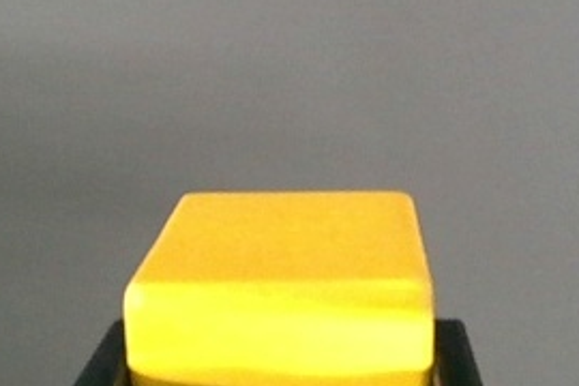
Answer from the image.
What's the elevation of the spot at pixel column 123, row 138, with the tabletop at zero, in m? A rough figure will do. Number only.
0.00
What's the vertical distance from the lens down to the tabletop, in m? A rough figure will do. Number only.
0.53
